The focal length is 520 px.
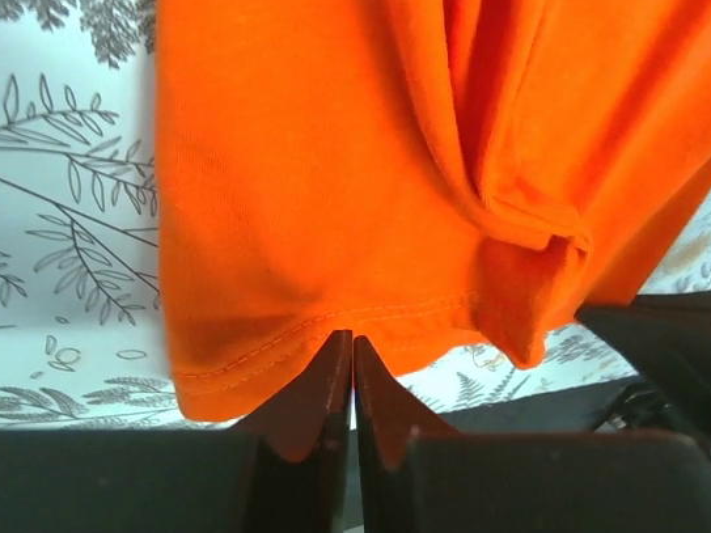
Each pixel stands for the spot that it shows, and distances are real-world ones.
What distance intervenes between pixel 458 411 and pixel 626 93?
0.626 feet

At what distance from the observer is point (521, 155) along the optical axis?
0.144 metres

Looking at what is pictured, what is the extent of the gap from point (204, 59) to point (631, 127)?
0.407ft

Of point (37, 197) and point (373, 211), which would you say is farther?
point (373, 211)

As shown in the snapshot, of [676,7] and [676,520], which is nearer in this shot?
[676,520]

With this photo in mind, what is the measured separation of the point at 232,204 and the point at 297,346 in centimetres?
5.5

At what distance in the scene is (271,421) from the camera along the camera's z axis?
0.082m

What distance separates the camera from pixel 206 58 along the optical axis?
0.329 ft

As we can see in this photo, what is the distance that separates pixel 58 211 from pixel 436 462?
0.108 m

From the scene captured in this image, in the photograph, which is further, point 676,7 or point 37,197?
point 676,7

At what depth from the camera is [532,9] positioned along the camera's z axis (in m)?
0.098

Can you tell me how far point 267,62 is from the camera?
0.105 metres

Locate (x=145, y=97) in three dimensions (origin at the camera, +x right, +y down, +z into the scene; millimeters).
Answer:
(-42, -34, 104)

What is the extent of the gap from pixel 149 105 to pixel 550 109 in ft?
0.333

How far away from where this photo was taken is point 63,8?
8.9cm

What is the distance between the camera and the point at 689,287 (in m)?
0.321

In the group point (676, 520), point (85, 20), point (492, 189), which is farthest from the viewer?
point (492, 189)

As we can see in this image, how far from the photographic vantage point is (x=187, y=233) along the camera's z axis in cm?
12.2

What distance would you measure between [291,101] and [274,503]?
0.091 m

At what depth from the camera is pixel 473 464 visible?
32 mm

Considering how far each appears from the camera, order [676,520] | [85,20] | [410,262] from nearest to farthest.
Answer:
[676,520] < [85,20] < [410,262]

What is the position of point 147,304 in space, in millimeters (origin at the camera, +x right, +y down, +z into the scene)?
(-56, 10, 139)

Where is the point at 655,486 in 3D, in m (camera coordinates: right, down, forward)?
(0.018, 0.013, 0.031)
